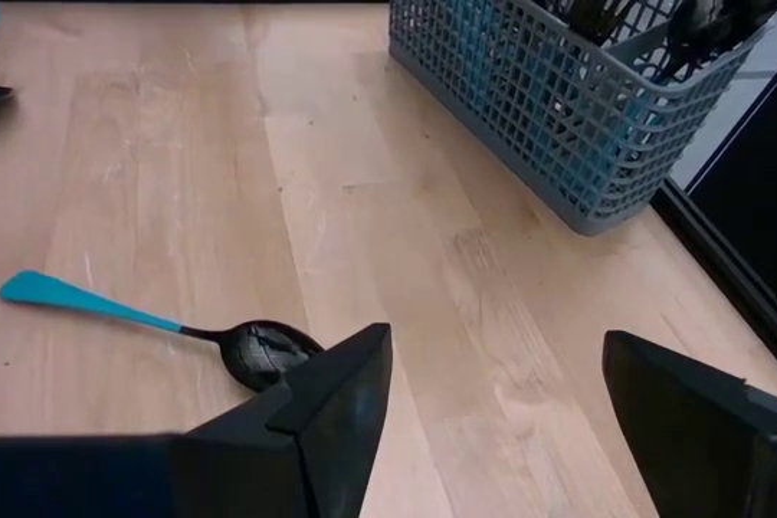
Should the operator aim the camera further left or right to frame the light-blue handle near (32, 288) in the middle?
Left.

Coming at the spoon near (266, 347) from the side opposite the gripper: is that from the left or right in the image?
Left.

If the image were rotated by four quarter turns, would the light-blue handle near (32, 288) sit on the right or left?
Left.

